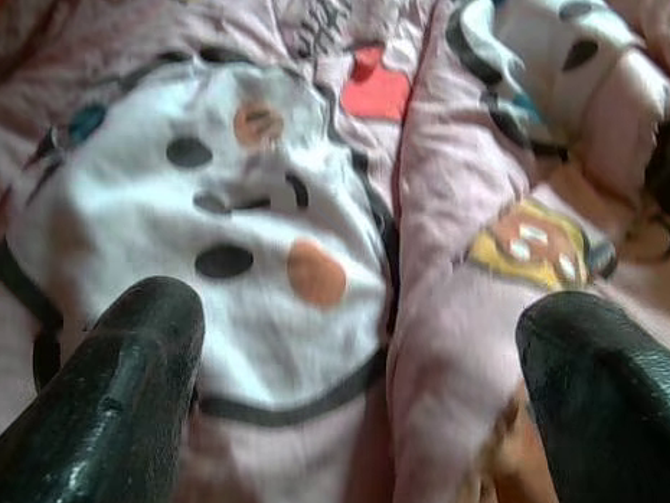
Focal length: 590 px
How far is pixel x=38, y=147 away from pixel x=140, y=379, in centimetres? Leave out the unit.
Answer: 24.9
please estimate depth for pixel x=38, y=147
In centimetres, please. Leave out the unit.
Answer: 27.6
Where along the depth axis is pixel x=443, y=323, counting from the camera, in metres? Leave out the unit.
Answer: 0.218
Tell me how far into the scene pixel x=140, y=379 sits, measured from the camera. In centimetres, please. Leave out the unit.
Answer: 6.8
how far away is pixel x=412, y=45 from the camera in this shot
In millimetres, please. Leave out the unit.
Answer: 356
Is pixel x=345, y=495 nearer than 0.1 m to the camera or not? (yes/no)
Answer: No.
